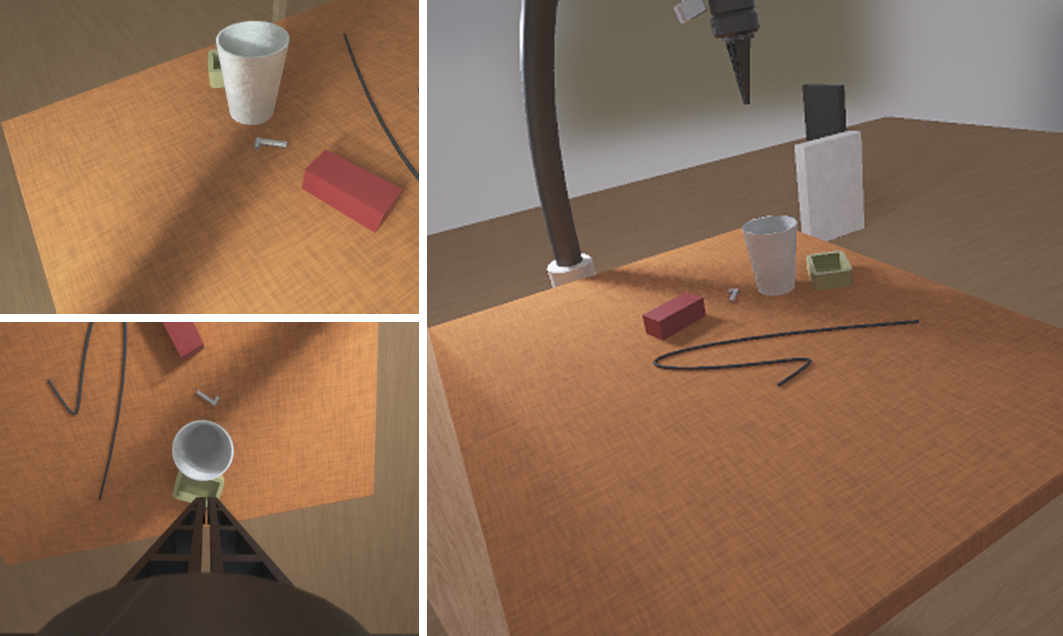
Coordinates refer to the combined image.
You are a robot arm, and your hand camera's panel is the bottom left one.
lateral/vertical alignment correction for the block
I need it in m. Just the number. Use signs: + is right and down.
[-0.034, -0.157]
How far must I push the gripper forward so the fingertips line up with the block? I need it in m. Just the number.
0.266
